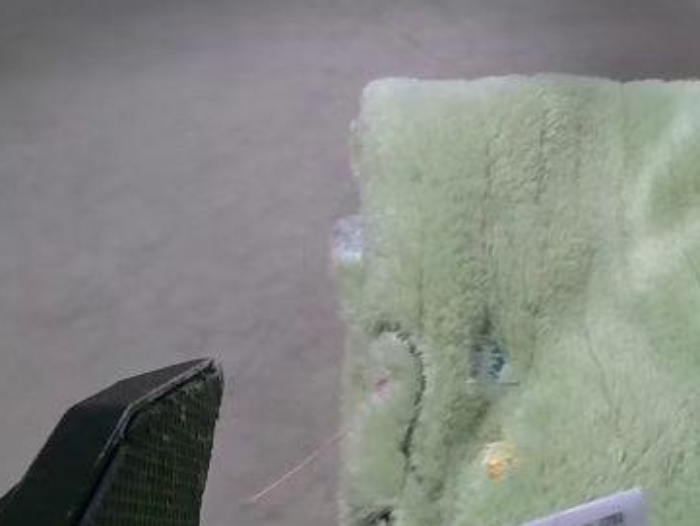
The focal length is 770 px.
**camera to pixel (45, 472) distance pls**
That's 7.0 cm.

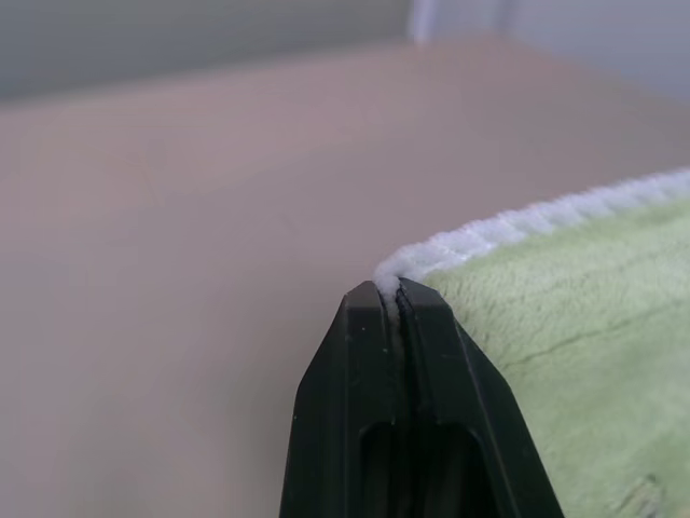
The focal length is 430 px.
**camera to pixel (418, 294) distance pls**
That's 8.4 cm.

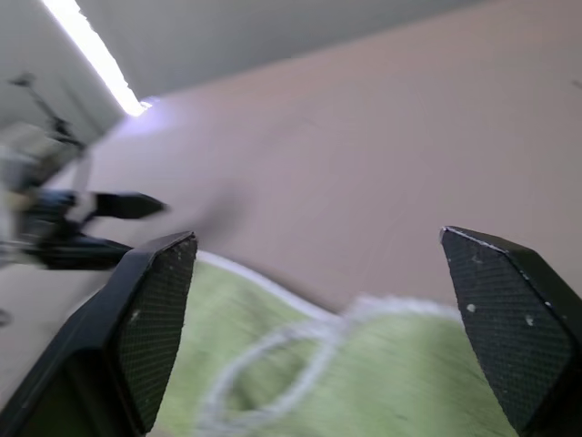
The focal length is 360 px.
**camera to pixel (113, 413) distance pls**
That's 6.0 cm.

